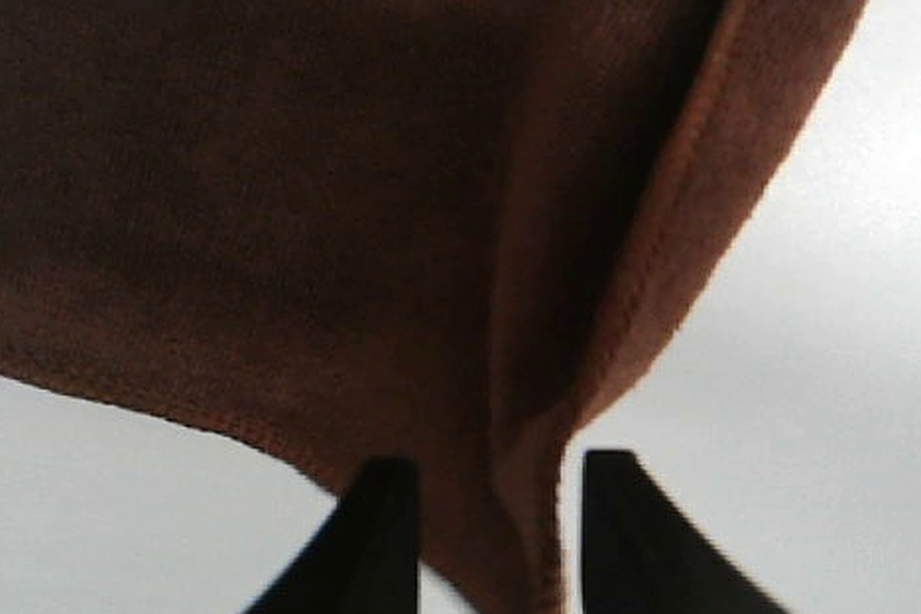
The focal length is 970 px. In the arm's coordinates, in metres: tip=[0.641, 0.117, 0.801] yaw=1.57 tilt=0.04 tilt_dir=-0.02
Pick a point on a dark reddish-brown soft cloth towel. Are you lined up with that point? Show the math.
Dark reddish-brown soft cloth towel: at (327, 154)
Going straight down, the gripper lands at: (483, 313)
Error right in the image ≈ -0.028 m
Error up in the image ≈ 0.028 m
Image right, in the arm's axes = (cos(yaw), sin(yaw)) = (cos(1.57), sin(1.57)) = (0.001, 1.000)
Image up, in the arm's axes = (-sin(yaw), cos(yaw)) = (-1.000, 0.001)
Move = error right · image right + error up · image up = -0.028 · (0.001, 1.000) + 0.028 · (-1.000, 0.001) = (-0.028, -0.028) m
Target = tip + move = (0.641, 0.117) + (-0.028, -0.028) = (0.613, 0.089) m
Length of the move = √((-0.028)² + (-0.028)²) = 0.040 m
Lined up (within 0.02 m)? 0.040 ≥ 0.02, so no
